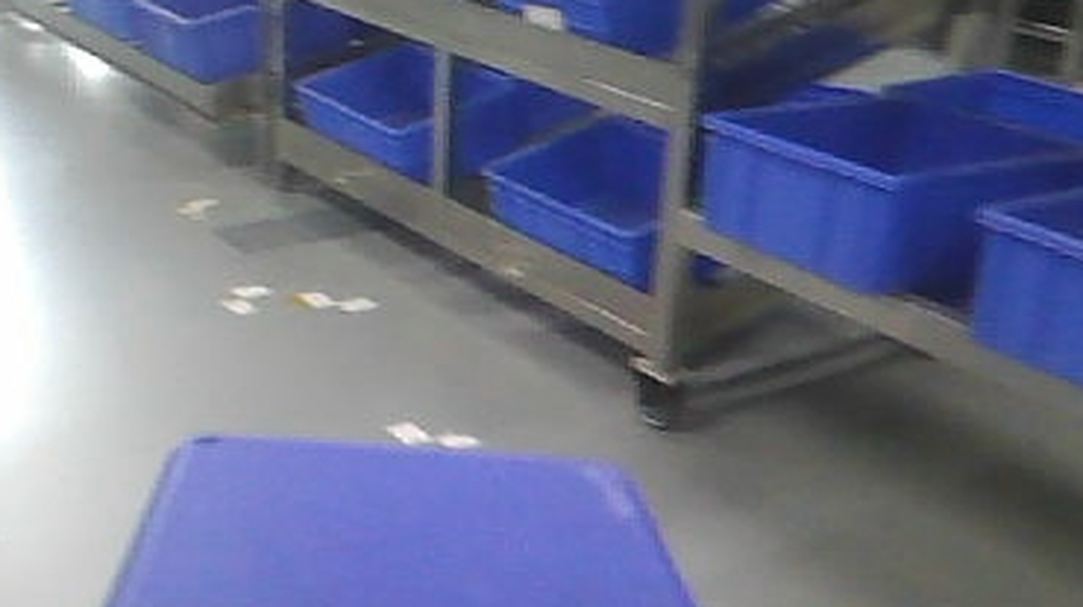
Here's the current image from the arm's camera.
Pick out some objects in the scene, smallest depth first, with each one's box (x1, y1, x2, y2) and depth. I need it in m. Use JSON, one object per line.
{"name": "blue plastic bin", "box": [484, 117, 666, 290], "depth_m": 2.784}
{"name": "blue plastic bin", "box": [296, 44, 587, 182], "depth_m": 3.288}

